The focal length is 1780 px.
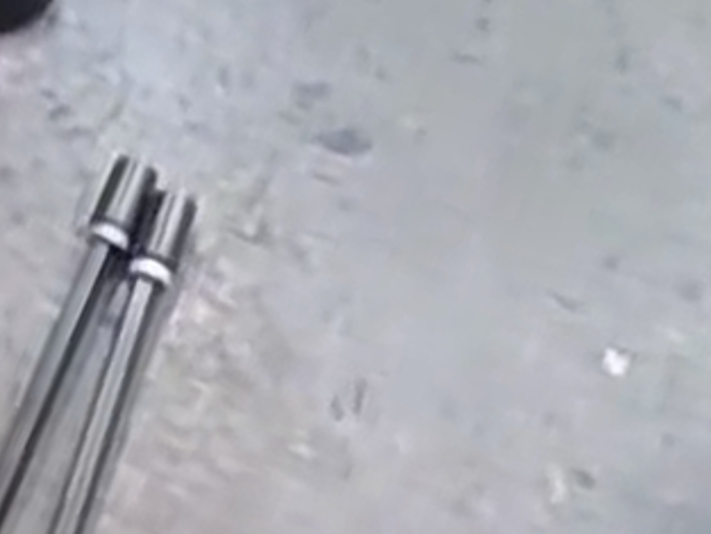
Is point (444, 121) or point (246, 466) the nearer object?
point (246, 466)

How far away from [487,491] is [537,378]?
4.8cm

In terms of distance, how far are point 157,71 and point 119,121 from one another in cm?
2.9

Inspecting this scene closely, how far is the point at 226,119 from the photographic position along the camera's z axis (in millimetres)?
691

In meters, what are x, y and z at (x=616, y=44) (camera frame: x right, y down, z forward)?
(0.101, -0.087, 0.712)

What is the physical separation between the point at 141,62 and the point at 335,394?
0.552ft

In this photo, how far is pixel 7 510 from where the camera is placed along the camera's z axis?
59.4 centimetres

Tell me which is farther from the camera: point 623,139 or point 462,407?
point 623,139

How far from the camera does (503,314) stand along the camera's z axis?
644 mm

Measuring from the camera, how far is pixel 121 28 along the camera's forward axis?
71.6 cm

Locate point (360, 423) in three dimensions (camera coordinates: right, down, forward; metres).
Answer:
(0.001, 0.054, 0.622)

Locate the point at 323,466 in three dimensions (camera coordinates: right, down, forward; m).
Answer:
(-0.011, 0.068, 0.613)

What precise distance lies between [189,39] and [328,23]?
0.056 metres

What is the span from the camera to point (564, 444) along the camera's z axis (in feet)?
2.034

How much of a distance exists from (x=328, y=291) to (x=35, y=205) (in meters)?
0.116

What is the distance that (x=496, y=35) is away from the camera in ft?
2.341

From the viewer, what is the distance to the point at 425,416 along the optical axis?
62.2cm

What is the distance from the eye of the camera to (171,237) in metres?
0.648

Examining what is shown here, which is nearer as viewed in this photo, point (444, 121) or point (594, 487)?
point (594, 487)

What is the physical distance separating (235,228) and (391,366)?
8.1 cm

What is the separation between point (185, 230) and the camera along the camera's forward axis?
65.1 cm
